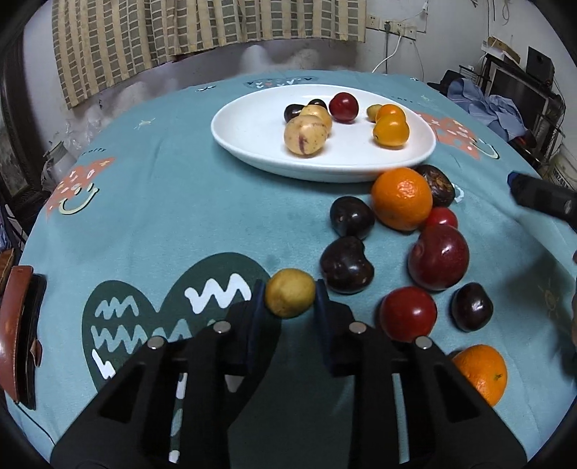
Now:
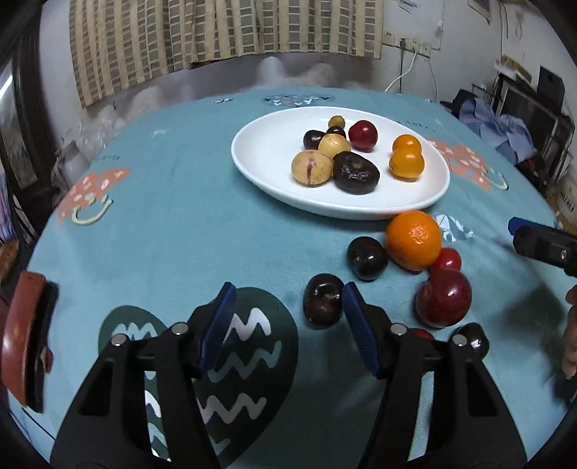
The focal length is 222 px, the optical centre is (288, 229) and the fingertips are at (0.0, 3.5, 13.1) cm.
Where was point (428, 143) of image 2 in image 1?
[412, 113]
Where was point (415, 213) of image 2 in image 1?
[401, 168]
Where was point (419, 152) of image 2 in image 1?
[404, 120]
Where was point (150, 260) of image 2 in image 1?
[133, 236]
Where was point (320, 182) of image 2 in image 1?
[301, 149]
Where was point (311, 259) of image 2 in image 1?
[293, 222]
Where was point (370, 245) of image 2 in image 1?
[354, 204]
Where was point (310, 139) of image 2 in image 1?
[291, 113]
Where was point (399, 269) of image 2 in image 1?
[388, 229]
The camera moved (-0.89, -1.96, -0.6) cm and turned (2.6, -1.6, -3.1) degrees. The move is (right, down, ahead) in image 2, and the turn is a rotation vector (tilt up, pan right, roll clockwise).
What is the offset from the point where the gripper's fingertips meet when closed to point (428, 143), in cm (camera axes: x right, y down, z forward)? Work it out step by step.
Same point in image 1: (412, 113)
Lens distortion: too large to triangulate
Depth ≈ 24.0 cm
Right of the camera ≈ 19.0 cm
Down from the camera ≈ -11.6 cm
From the fingertips = (right, down, depth) - fingertips = (19.0, -11.6, 24.0) - (0.0, 3.5, 13.1) = (19.0, -15.1, 10.9) cm
Between the fingers? no
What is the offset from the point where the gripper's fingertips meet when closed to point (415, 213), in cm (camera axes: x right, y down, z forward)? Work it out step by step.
Same point in image 1: (401, 168)
Lens distortion: too large to triangulate
Depth ≈ 14.0 cm
Right of the camera ≈ 9.1 cm
Down from the camera ≈ -1.2 cm
From the fingertips = (right, down, depth) - fingertips = (9.1, -1.2, 14.0) - (0.0, 3.5, 13.1) = (9.1, -4.7, 0.9) cm
Between the fingers? no
